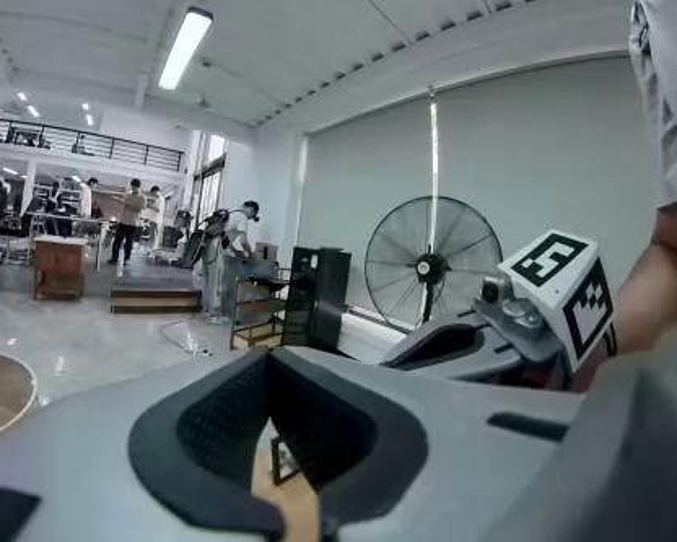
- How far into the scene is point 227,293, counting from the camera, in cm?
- 293 cm.
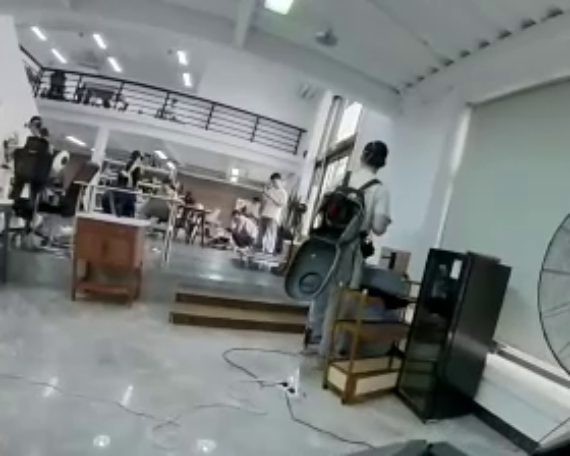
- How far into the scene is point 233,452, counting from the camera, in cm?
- 120 cm.
